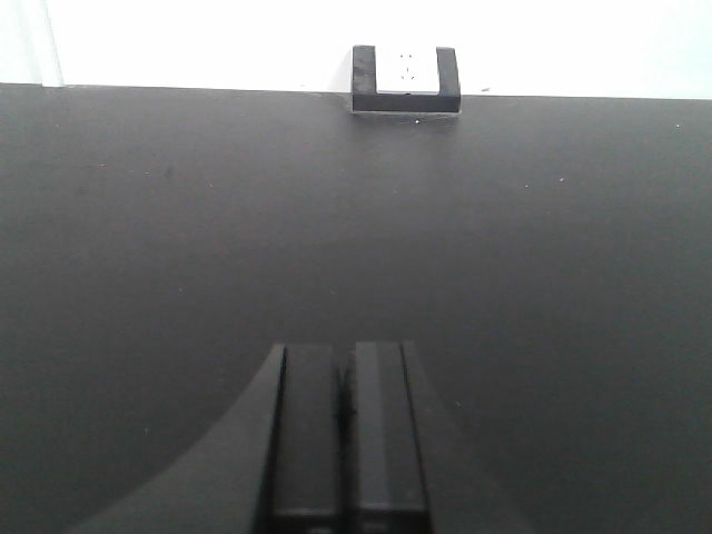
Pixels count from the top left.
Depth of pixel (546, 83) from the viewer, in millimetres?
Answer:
820 mm from the camera.
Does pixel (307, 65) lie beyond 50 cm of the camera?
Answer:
Yep
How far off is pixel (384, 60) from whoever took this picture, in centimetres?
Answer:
Depth: 76.2 cm.
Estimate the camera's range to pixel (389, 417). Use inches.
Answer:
Close to 3.6 in.
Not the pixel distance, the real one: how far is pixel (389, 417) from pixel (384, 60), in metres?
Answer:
roughly 0.729 m
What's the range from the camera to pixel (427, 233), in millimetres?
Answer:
The camera is 473 mm from pixel (427, 233).
